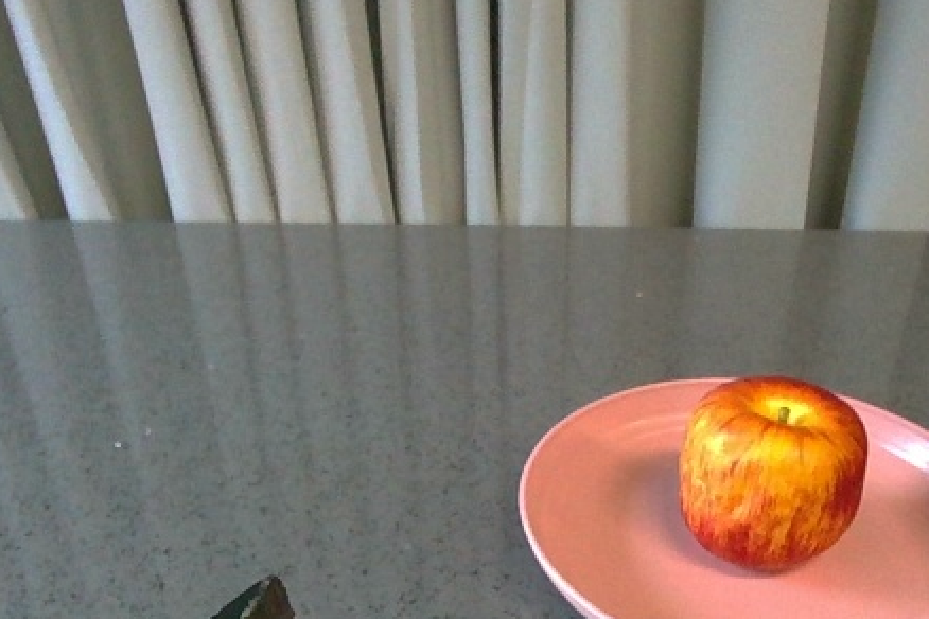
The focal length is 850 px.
Query: Planning a pinch grasp on the apple: how wide is it in inches? Digits only.
Result: 2.6
Query: Find the distance between the plate and the camera. (Unit: inches) Digits only.
Result: 12.1
